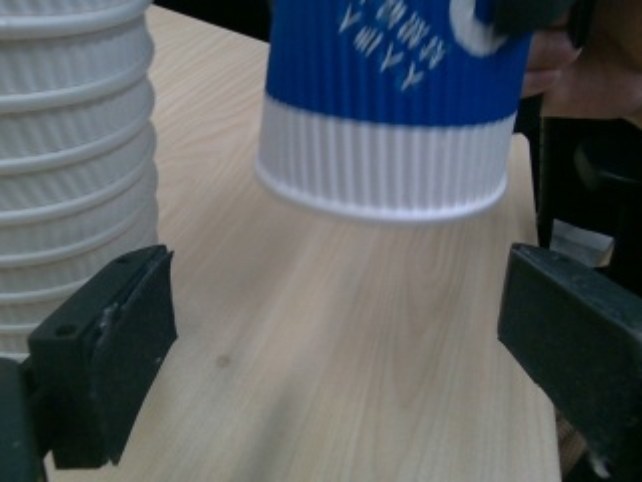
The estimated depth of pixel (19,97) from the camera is 8.4 centimeters.
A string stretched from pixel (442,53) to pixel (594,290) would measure 5.4 centimeters.
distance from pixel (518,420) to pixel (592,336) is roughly 15.7 centimeters
